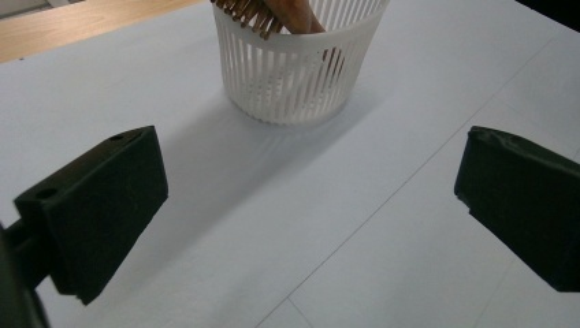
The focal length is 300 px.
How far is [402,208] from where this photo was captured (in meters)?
0.228

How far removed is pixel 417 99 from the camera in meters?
0.301

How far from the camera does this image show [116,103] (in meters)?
0.250

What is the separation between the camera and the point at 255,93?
0.229 metres

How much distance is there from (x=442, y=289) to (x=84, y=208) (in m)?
0.213

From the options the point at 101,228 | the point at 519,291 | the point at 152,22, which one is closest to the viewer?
the point at 101,228

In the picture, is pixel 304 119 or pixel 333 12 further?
pixel 333 12

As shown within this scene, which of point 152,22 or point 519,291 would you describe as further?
point 152,22

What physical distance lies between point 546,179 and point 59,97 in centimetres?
31.2

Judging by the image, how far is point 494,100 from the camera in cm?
31.5

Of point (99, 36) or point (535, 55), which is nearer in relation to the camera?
point (99, 36)

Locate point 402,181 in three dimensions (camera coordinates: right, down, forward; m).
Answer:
(0.094, 0.015, 0.243)

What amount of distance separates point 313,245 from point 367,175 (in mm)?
76

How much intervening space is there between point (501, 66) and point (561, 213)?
375 millimetres

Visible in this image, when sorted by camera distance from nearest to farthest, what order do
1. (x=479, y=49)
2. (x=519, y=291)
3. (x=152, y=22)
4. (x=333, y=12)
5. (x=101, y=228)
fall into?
(x=101, y=228)
(x=519, y=291)
(x=333, y=12)
(x=152, y=22)
(x=479, y=49)

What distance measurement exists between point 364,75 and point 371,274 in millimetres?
204

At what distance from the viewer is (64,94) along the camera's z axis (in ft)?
0.812

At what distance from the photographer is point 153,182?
0.083m

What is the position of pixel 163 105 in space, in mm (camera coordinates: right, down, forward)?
(-108, -50, 255)

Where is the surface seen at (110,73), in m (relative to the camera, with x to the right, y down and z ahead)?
(-0.163, -0.083, 0.268)

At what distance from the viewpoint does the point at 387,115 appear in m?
0.283

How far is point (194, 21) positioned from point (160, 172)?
0.984 ft

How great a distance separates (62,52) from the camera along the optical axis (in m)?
0.274
